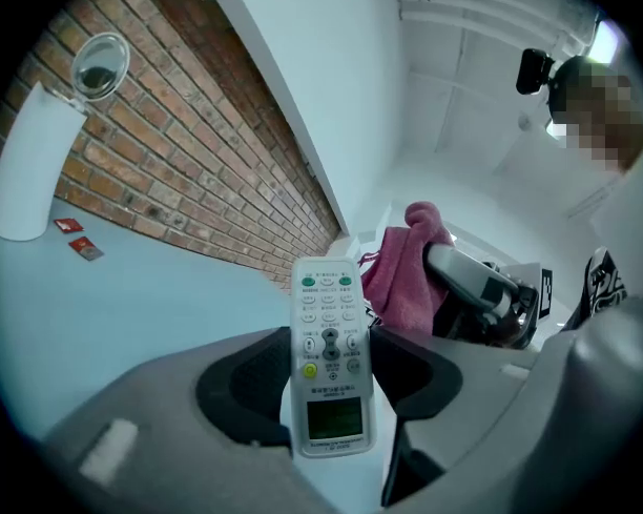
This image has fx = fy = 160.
<question>For this image, determine the depth of the cloth at (x=405, y=274). I need it in mm. Roughly is fine.</question>
<answer>~106mm.</answer>
<question>For this image, determine the depth of the white remote control at (x=328, y=355). I need it in mm. Roughly is fine.</question>
<answer>~82mm.</answer>
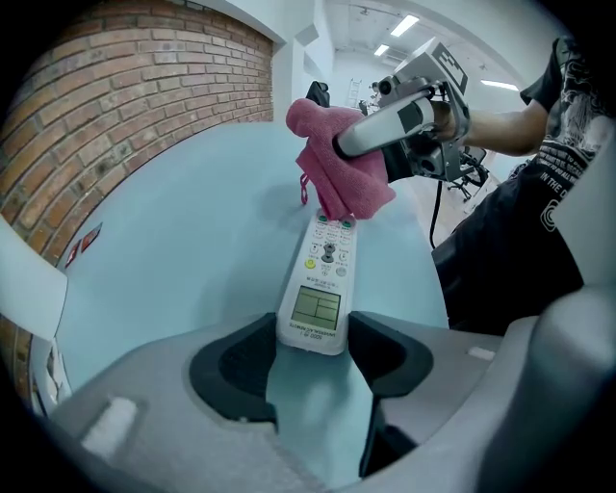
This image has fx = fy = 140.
<question>For this image, determine the depth of the spot at pixel (x=202, y=304). I need it in mm. Roughly is fine.</question>
<answer>~101mm.</answer>
<question>For this image, determine the depth of the white remote control at (x=321, y=279). I need it in mm. Roughly is fine.</question>
<answer>~104mm.</answer>
